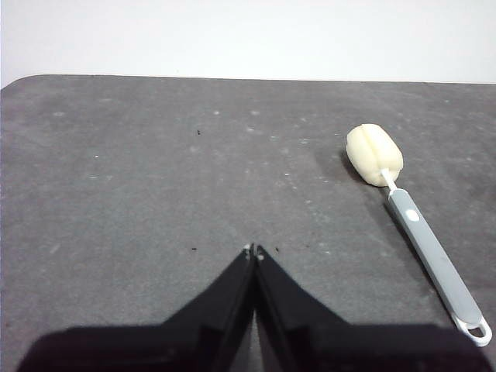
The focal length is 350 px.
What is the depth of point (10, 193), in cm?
35.2
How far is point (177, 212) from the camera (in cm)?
33.8
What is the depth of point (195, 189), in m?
0.38
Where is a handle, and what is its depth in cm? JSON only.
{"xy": [466, 313], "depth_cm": 25.0}
